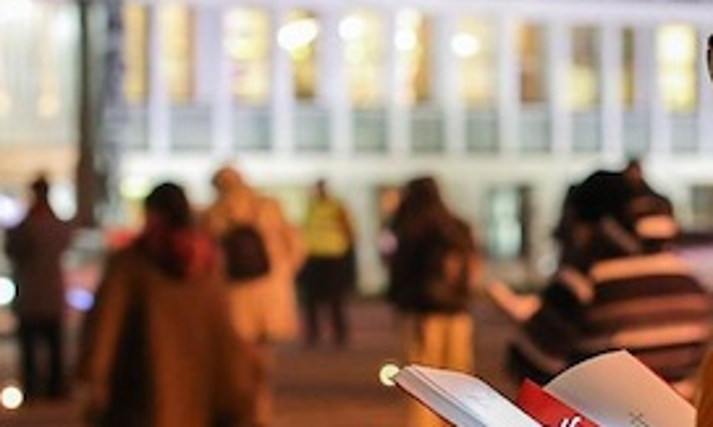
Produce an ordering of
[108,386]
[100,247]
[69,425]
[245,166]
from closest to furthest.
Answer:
[108,386] < [69,425] < [100,247] < [245,166]

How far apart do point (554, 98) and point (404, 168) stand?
5.02 meters

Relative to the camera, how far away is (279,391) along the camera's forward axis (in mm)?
21679

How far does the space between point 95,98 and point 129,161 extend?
102 inches

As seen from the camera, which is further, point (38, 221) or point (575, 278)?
point (38, 221)

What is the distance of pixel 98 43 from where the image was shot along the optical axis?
4961 centimetres

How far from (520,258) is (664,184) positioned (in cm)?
637

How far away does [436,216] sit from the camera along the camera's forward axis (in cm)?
1635

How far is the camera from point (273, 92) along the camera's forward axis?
54016mm

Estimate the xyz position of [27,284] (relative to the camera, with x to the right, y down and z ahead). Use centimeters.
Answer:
(-293, 63, 2081)

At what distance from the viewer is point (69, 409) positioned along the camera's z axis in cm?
2023

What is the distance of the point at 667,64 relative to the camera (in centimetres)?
6043

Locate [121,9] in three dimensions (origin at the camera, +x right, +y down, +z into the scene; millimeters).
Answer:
(-5047, -4407, 50141)

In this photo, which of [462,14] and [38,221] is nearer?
[38,221]

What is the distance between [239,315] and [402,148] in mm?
38198

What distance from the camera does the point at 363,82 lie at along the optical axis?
5568cm

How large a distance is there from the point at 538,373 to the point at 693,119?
53.2 m

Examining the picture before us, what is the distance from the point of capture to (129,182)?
5227 centimetres

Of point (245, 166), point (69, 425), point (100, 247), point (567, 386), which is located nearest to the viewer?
point (567, 386)

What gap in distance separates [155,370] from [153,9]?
4301 centimetres

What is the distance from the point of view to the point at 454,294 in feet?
52.6

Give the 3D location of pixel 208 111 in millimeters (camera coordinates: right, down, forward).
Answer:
(-3371, -2332, 52973)

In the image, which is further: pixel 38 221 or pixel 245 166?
pixel 245 166
